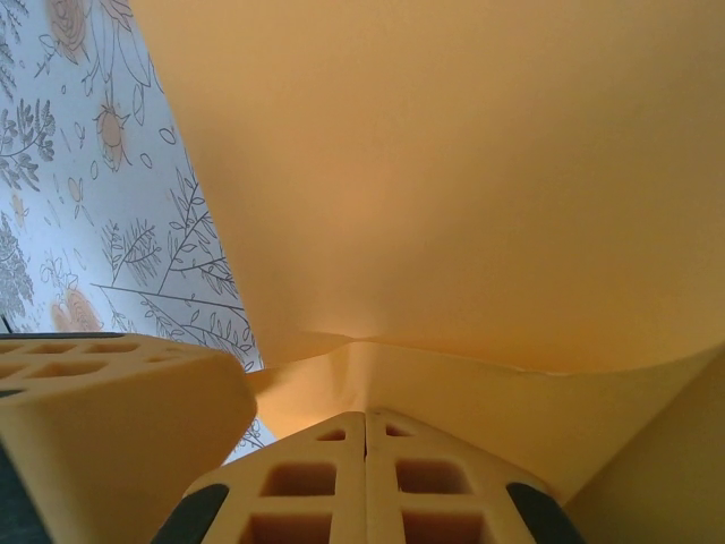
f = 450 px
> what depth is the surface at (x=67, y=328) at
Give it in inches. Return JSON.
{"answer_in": 9.3}
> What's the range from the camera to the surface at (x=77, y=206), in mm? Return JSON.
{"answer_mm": 171}
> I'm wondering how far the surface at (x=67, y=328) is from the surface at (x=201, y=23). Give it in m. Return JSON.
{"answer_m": 0.209}
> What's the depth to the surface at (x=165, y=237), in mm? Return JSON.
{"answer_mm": 130}
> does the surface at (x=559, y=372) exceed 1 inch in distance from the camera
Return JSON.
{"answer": true}
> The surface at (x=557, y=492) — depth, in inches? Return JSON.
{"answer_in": 2.6}
